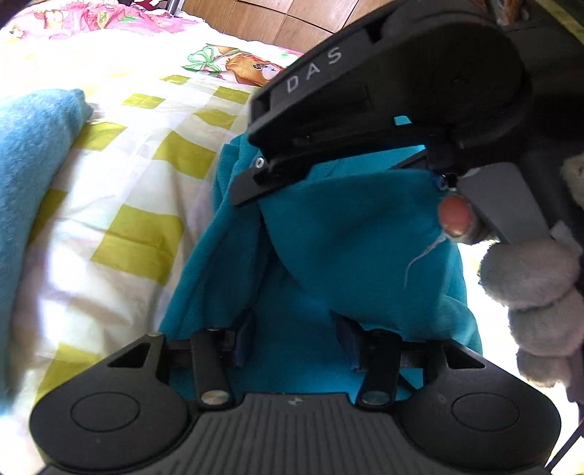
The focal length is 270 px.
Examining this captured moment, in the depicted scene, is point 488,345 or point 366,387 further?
point 488,345

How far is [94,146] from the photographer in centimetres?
18.9

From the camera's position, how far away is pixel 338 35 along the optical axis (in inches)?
2.01

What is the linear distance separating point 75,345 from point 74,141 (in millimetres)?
190

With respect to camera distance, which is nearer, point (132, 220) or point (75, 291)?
point (75, 291)

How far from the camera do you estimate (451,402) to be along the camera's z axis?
52 millimetres

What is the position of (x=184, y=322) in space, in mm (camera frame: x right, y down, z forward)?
(-53, 33, 120)

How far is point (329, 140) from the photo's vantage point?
3.22 inches

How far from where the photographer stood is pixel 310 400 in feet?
0.193

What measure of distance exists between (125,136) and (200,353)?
0.242 m

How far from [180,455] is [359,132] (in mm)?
95

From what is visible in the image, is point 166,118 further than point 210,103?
No

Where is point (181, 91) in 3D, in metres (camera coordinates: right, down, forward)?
(-0.166, -0.236, 0.324)

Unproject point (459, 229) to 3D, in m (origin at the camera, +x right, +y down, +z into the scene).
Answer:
(0.050, -0.007, 0.072)

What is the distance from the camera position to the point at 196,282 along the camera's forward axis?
0.124 meters

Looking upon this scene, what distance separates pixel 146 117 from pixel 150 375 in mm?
292

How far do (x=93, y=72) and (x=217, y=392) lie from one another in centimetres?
49.6

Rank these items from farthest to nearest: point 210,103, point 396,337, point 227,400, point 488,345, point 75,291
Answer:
point 210,103 > point 488,345 > point 75,291 > point 396,337 > point 227,400

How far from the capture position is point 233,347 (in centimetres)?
9.7

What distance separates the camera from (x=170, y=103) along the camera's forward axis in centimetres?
29.4

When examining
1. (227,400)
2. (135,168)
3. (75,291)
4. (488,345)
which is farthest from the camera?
(488,345)

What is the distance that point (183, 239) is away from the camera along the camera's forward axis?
0.172 meters

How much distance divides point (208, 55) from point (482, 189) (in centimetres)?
56.9
